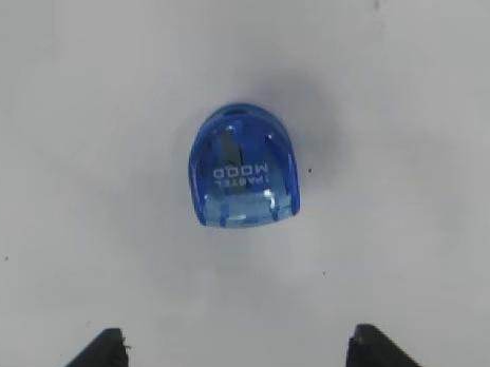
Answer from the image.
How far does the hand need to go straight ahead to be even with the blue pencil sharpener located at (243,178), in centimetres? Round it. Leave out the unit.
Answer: 6
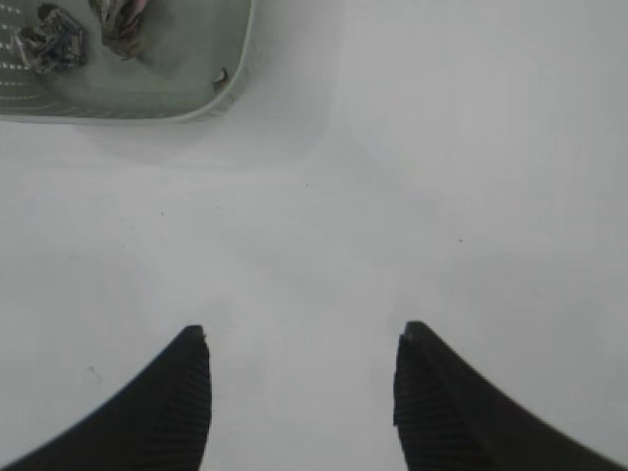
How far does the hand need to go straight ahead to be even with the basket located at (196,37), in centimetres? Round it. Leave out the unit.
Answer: 22
